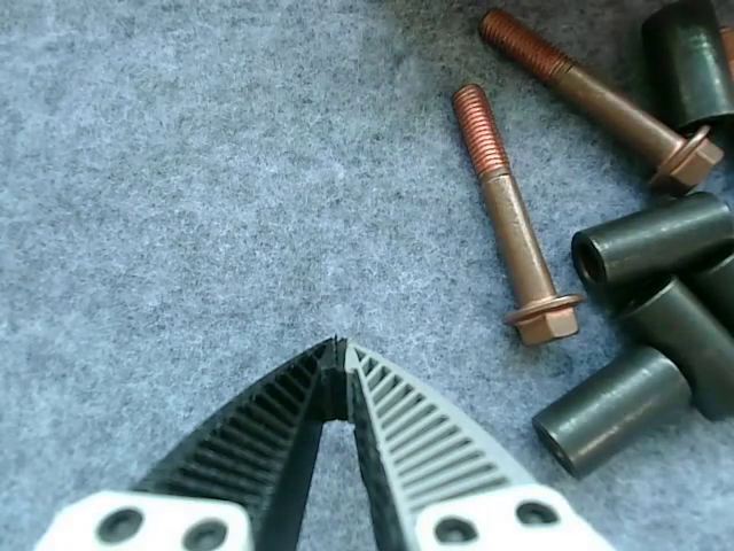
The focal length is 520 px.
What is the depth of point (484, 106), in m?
0.137
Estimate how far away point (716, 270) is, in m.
0.118
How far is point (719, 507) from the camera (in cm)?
12.6
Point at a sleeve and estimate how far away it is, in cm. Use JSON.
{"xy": [614, 409], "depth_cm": 11.6}
